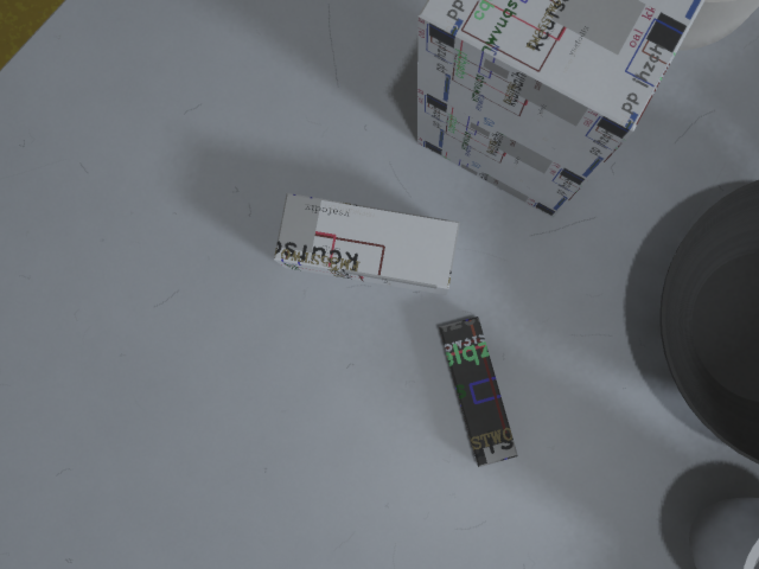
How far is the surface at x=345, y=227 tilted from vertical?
90 deg
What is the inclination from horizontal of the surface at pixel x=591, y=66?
0 deg
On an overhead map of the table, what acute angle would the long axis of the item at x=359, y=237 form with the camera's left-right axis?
10 deg
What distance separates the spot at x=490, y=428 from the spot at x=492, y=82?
15.6 centimeters
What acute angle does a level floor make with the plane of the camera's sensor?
7 deg
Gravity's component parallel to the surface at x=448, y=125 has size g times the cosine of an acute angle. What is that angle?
0 deg
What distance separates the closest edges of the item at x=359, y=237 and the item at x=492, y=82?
2.9 centimeters
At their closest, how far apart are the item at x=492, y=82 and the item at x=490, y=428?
5.9 centimeters
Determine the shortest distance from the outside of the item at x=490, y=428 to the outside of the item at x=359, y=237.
1.4 centimeters
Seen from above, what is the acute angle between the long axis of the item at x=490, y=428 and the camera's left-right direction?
75 deg
